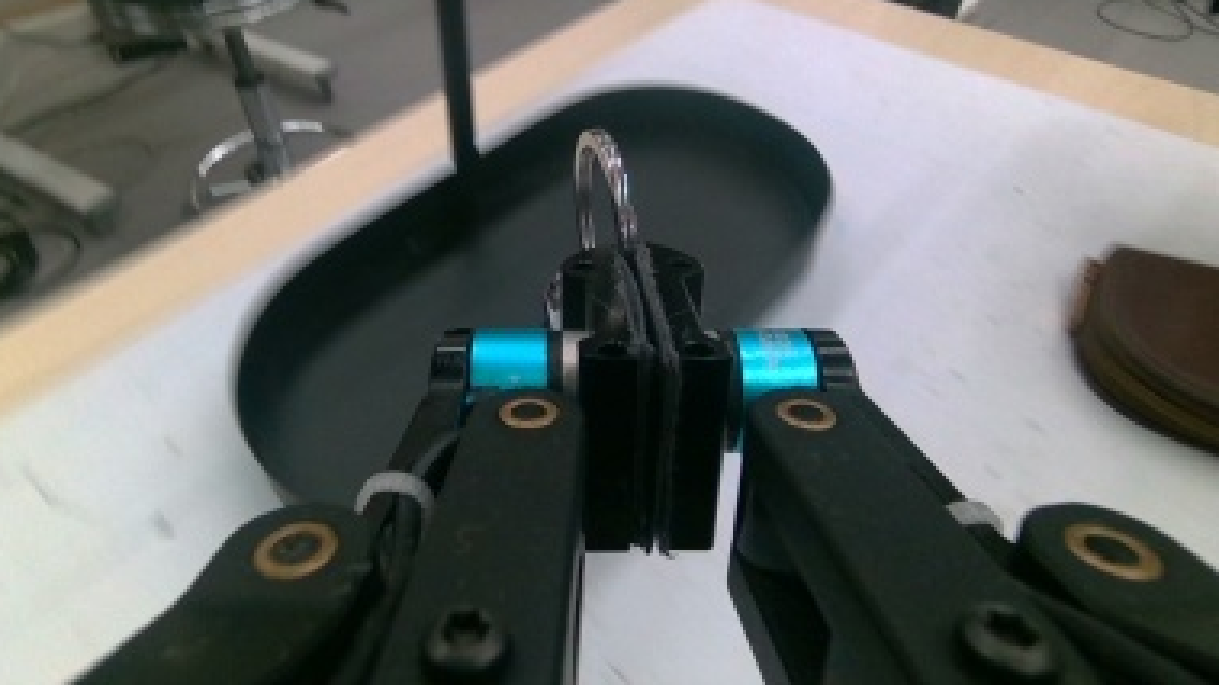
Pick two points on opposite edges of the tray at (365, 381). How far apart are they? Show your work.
Actual size ≈ 28.7 cm
Edge pixels: (236, 401), (811, 150)
Size in the image = sqrt((811 - 236)^2 + (401 - 150)^2) = 627 px
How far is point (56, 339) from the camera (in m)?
0.319
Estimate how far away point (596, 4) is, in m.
2.046
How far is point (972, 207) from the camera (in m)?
0.363
